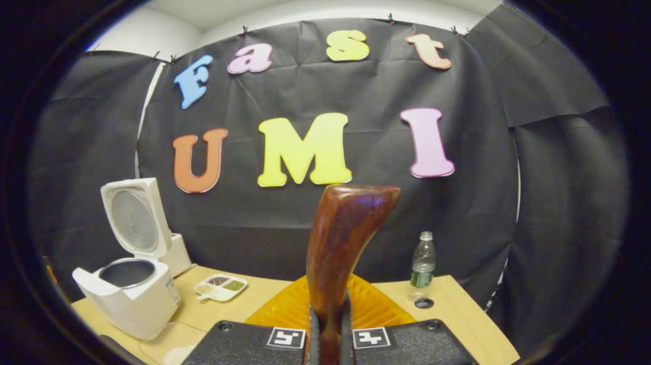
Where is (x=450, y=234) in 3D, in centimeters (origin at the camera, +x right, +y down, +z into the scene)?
(48.1, 22.2, 64.7)

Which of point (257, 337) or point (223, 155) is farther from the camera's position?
point (223, 155)

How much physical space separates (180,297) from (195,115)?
0.87m

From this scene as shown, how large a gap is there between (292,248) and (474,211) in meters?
0.73

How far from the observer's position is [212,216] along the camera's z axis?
745mm

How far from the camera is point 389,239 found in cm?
68.1

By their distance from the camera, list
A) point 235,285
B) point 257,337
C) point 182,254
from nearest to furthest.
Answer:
point 257,337 → point 235,285 → point 182,254

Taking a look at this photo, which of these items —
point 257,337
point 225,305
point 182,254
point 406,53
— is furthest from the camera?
point 406,53

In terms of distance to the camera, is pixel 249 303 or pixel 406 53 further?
pixel 406 53

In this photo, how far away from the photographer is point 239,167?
0.76m

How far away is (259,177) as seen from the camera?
755 mm

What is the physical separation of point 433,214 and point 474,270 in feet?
1.31

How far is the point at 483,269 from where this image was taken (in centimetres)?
61.8

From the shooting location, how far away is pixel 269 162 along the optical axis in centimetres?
75.8

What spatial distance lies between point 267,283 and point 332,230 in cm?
66.9

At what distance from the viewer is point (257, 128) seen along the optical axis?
2.530 feet

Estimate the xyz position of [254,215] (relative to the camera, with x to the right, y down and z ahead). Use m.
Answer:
(-0.276, 0.142, 0.739)

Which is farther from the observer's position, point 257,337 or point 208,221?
point 208,221

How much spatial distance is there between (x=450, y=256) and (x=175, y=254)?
1090mm

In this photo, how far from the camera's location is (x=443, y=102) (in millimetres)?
657

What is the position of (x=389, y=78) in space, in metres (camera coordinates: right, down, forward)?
(0.264, -0.495, 0.709)

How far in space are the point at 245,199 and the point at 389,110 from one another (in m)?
0.68

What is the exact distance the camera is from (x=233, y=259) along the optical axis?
736mm
